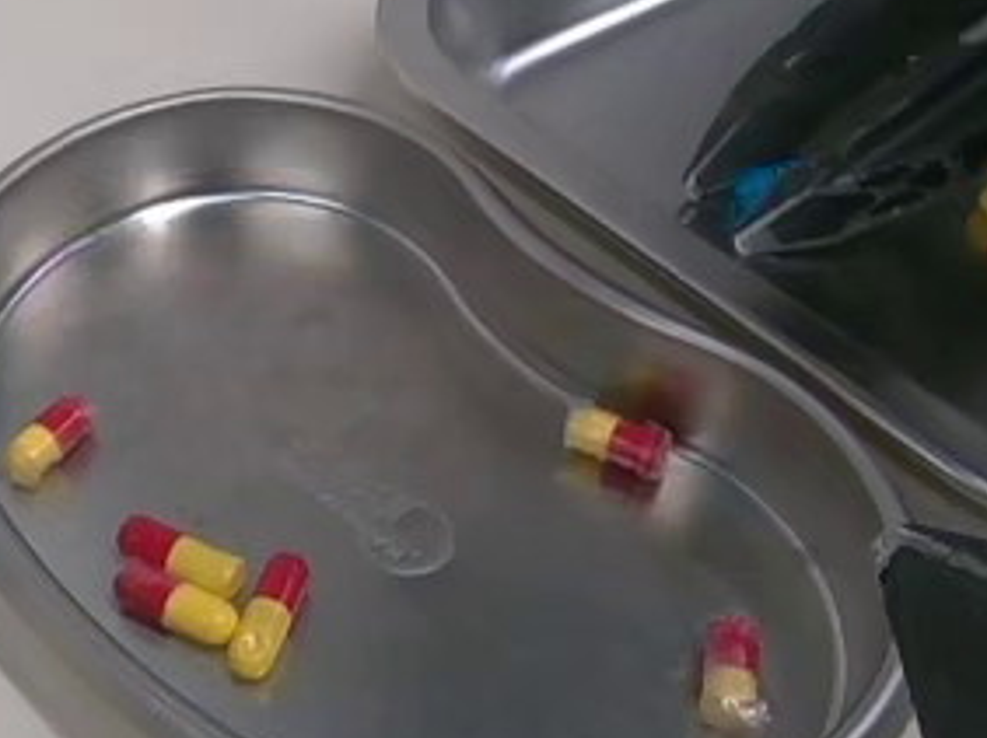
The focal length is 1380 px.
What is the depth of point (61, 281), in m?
0.261
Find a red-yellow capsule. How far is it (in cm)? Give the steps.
Location: (267, 620)
Edge pixels: (242, 680), (295, 557)
Size in pixels = √((295 - 242)² + (680 - 557)²) = 134 px
Real size ≈ 2.1 cm
Depth = focal length × real size / size in pixels = 1380 × 2.1 / 134 = 21.6 cm
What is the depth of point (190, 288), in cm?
26.5
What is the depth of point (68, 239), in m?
0.264
